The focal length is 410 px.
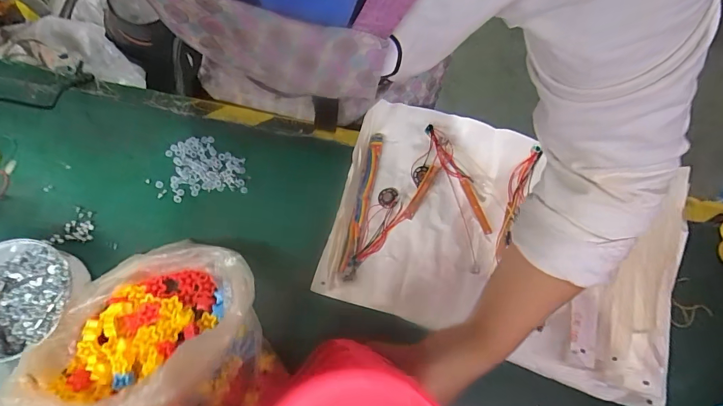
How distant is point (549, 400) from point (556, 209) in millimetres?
306

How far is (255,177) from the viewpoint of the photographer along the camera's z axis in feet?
1.937

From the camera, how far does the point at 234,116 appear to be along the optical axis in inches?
24.26

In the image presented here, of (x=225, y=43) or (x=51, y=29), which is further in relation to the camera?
(x=51, y=29)

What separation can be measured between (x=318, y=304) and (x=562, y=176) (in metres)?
0.331

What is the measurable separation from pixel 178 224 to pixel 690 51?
566mm

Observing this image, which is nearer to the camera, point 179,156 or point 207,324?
point 207,324

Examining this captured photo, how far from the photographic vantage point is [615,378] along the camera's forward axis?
1.536 feet

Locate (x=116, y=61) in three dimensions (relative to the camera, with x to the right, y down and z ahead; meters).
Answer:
(-0.546, -0.316, 0.912)

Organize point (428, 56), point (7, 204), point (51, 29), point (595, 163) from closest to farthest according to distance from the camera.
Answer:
point (428, 56) < point (595, 163) < point (7, 204) < point (51, 29)

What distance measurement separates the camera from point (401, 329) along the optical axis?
0.498 m

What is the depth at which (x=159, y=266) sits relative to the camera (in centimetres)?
51.9

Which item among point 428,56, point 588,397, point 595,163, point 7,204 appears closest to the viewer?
point 428,56

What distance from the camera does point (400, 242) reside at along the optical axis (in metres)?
0.538

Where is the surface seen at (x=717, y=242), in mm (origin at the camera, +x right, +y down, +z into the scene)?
(493, 55, 567)

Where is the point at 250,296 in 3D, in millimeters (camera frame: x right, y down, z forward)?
(-132, 111, 485)

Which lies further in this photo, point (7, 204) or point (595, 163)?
point (7, 204)

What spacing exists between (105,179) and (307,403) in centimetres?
55.8

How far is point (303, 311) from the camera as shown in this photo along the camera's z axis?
0.524 metres

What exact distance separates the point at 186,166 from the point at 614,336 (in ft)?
1.942

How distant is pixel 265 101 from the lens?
60.3cm

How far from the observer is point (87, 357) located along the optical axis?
495mm

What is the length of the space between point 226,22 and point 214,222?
345mm
